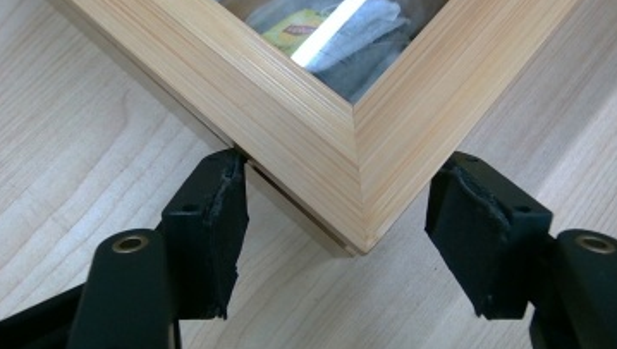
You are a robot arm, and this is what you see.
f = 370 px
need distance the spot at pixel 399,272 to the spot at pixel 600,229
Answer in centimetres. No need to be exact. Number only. 10
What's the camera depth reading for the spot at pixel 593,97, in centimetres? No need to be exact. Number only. 19
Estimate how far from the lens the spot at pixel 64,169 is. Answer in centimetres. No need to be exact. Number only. 18
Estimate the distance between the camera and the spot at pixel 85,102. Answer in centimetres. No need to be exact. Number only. 19
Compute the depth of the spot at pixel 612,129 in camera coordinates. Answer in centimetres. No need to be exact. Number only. 19
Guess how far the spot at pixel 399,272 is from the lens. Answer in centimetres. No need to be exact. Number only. 17
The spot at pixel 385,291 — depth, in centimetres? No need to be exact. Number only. 17
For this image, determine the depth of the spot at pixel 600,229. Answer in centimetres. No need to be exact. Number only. 18
